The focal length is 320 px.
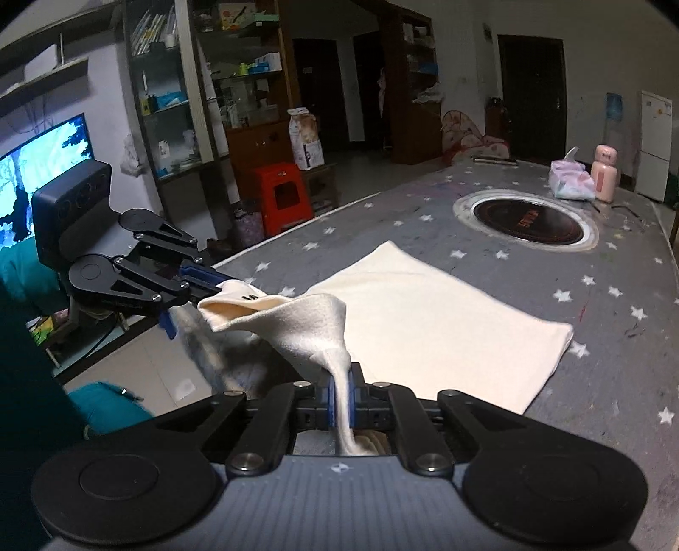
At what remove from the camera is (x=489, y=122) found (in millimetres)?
3522

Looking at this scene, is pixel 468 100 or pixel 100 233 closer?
pixel 100 233

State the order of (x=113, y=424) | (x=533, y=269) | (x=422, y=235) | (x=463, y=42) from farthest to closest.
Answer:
(x=463, y=42) → (x=422, y=235) → (x=533, y=269) → (x=113, y=424)

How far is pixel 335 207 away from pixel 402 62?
2.225 m

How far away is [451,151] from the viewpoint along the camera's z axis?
3.561 metres

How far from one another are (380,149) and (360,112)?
765 millimetres

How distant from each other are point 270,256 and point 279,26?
2.503 meters

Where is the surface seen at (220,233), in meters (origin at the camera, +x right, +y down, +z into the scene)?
(-0.805, -0.407, 2.023)

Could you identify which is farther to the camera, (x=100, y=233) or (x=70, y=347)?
(x=70, y=347)

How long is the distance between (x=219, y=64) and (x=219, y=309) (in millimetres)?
2457

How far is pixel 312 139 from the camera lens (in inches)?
85.71

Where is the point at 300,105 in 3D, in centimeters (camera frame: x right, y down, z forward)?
(-32.1, -155.8, 226.8)

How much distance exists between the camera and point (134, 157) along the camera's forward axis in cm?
147.7

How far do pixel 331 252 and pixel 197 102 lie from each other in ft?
5.067

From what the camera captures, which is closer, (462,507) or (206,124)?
(462,507)

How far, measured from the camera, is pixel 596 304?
302 millimetres

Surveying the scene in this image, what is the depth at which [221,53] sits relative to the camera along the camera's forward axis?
176.5 centimetres

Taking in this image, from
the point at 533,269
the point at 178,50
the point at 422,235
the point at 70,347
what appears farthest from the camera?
the point at 70,347

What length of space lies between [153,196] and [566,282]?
1972 mm

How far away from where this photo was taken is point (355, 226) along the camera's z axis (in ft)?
1.844

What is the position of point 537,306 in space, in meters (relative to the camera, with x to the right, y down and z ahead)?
(0.234, 0.015, 0.320)

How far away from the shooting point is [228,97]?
6.177 ft

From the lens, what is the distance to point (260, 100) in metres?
2.175
